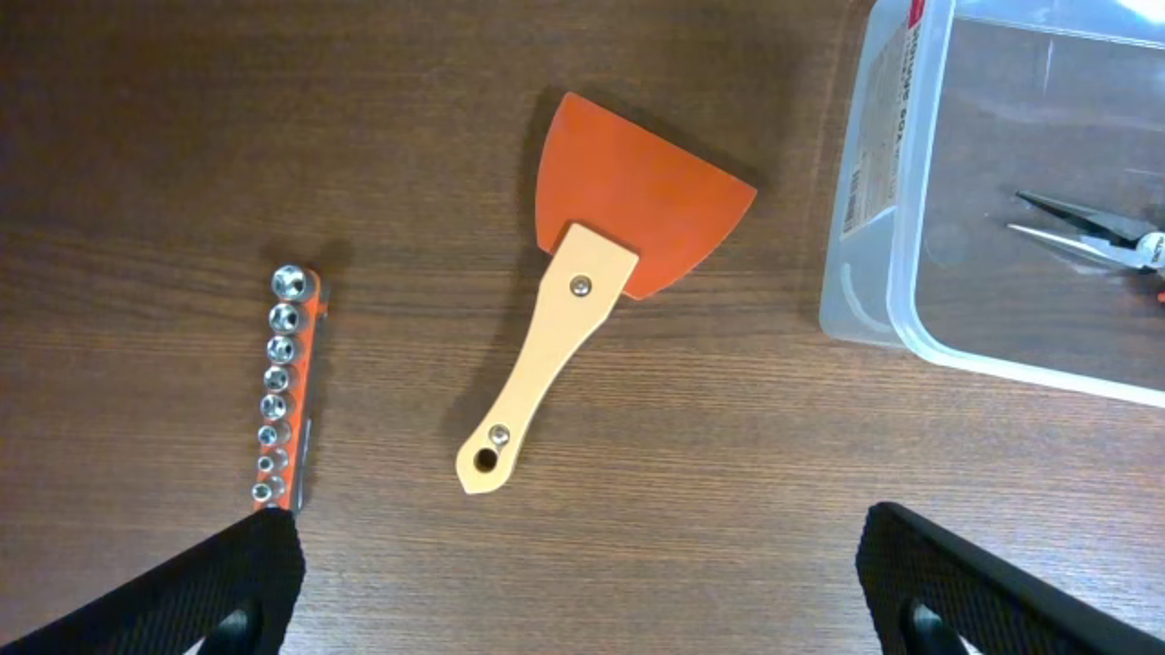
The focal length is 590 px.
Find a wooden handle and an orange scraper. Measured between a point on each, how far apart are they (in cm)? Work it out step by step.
Wooden handle: pixel (592, 264), depth ~ 26.4 cm
Orange scraper: pixel (641, 208), depth ~ 26.7 cm
Offset in the image plane ~ 3.4 cm
Depth offset = 26.7 - 26.4 = 0.3 cm
Straight-line distance = sqrt(offset in the image plane**2 + depth offset**2) = sqrt(3.4**2 + 0.3**2) = 3.4 cm
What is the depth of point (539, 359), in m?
0.263
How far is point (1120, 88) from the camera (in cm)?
27.5
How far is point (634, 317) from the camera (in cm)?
27.8
